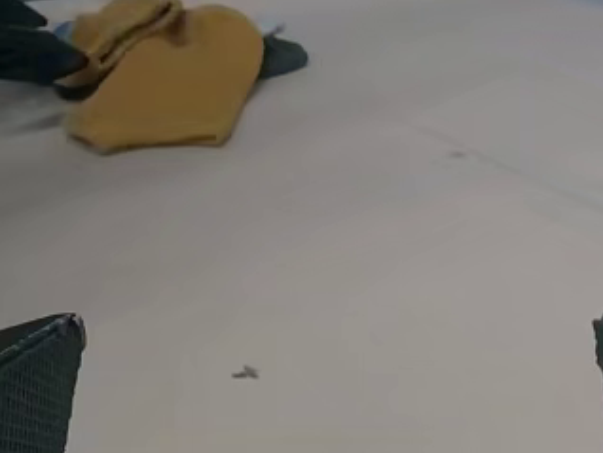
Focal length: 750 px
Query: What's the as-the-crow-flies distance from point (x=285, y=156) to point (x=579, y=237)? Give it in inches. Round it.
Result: 6 in
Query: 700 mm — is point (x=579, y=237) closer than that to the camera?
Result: yes
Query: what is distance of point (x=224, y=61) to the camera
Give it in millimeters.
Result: 456 mm
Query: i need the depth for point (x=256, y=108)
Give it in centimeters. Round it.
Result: 46 cm
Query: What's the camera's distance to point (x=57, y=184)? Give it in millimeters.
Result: 354 mm
